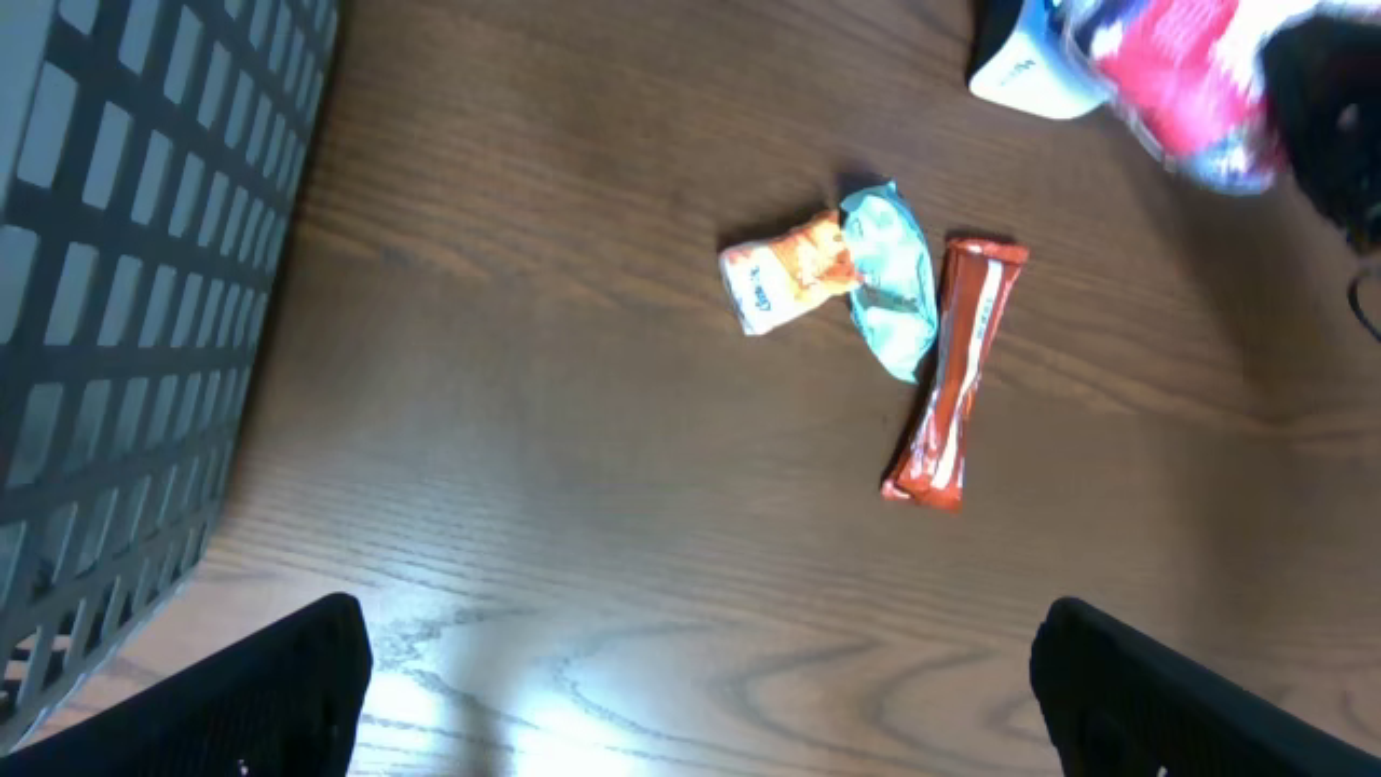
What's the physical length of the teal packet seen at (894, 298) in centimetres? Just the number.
11.3
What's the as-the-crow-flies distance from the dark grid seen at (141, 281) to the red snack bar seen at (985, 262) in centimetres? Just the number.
42.7
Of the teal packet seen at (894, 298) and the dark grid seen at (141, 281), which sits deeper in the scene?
teal packet
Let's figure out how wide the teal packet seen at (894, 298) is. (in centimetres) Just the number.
4.0
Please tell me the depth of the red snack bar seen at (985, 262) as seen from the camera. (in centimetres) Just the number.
44.6
